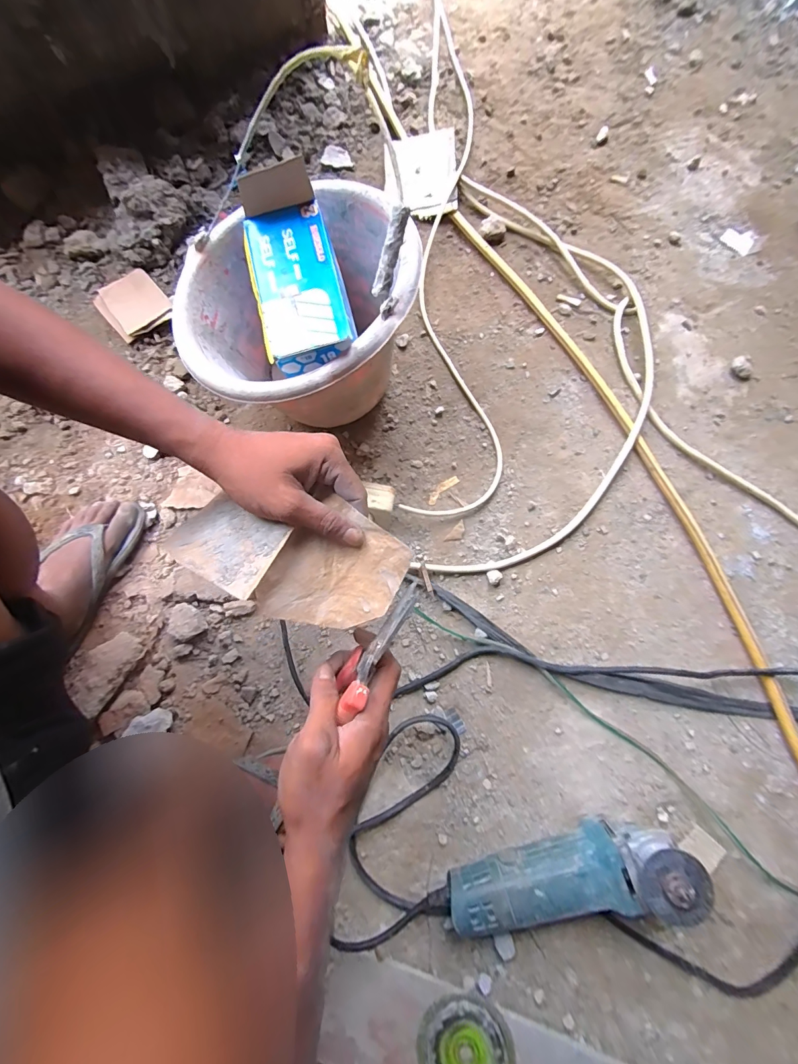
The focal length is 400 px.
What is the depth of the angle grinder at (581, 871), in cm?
44.1
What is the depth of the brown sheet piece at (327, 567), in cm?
29.8
